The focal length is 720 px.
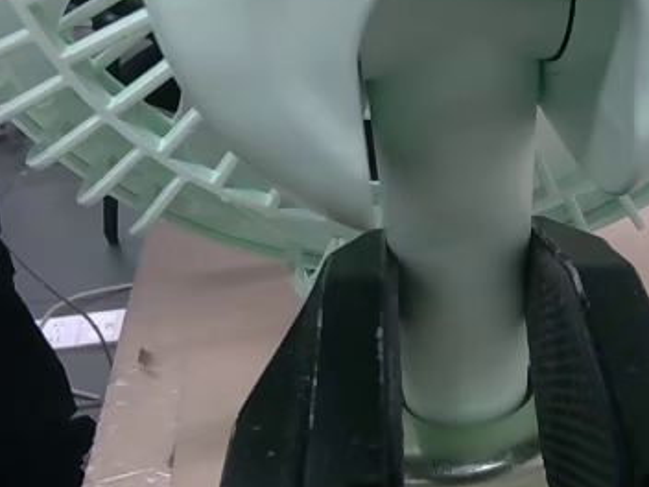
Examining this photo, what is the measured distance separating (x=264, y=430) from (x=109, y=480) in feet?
0.626

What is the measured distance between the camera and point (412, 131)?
0.072m

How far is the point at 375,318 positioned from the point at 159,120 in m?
0.043

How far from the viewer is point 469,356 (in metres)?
0.094

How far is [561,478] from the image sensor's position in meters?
0.075

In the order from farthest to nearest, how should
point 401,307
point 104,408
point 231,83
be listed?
1. point 104,408
2. point 401,307
3. point 231,83

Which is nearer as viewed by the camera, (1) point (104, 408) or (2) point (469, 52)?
(2) point (469, 52)

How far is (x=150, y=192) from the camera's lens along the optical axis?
0.101 m

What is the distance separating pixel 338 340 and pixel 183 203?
43 millimetres

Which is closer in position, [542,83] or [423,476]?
[542,83]

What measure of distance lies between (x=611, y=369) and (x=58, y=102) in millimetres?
72

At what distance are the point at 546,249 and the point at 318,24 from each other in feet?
0.130

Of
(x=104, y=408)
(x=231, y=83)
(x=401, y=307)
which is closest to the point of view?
(x=231, y=83)

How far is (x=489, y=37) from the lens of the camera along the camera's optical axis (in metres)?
0.063

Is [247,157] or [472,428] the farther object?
[472,428]

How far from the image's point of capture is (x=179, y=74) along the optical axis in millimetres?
62

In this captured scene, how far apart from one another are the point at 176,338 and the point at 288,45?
9.47 inches

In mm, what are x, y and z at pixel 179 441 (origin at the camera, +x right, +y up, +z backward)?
(-46, -63, -246)

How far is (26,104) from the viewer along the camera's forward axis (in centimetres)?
9.0

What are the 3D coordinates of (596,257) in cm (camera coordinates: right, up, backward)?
(2.9, -0.1, -7.6)

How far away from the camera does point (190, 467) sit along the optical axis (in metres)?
0.237

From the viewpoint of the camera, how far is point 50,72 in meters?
0.092

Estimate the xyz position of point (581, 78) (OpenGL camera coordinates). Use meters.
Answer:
(0.024, 0.015, -0.064)
